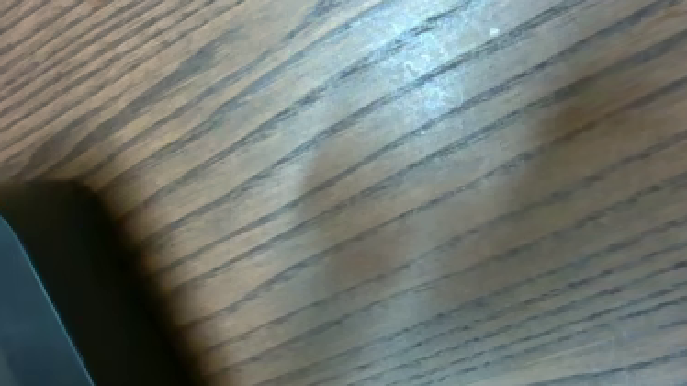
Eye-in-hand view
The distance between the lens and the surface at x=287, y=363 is 18.4 centimetres.
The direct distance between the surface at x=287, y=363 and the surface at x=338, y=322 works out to 2.3 centimetres.
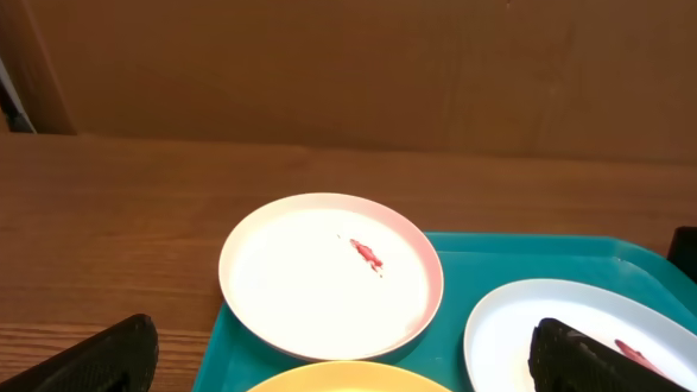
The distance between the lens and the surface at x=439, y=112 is 59.1 centimetres.
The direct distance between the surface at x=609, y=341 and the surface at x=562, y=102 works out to 39.7 centimetres.
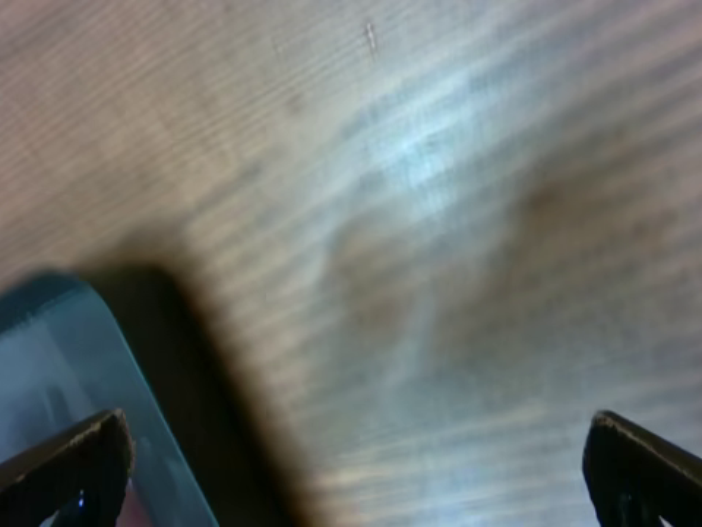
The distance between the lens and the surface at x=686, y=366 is 14.8 centimetres.
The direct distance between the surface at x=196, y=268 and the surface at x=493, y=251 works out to 11.3 centimetres.
